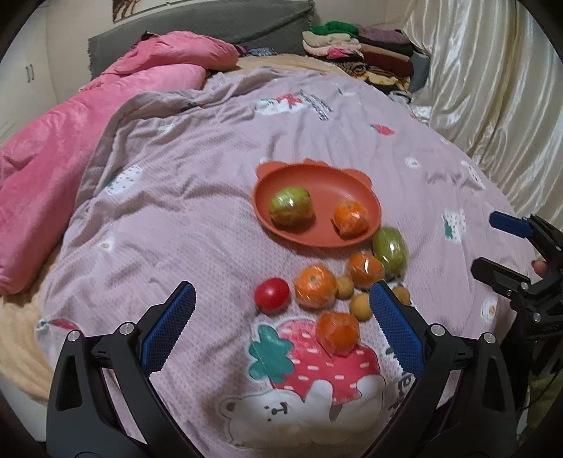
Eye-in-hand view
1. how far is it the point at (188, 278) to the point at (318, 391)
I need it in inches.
6.1 inches
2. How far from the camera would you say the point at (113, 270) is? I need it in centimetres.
18.2 centimetres
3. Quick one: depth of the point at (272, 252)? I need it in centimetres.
22.0 centimetres
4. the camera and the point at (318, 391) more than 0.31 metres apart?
no
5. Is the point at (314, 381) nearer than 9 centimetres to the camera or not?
no
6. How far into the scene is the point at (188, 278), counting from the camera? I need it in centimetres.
18.6 centimetres
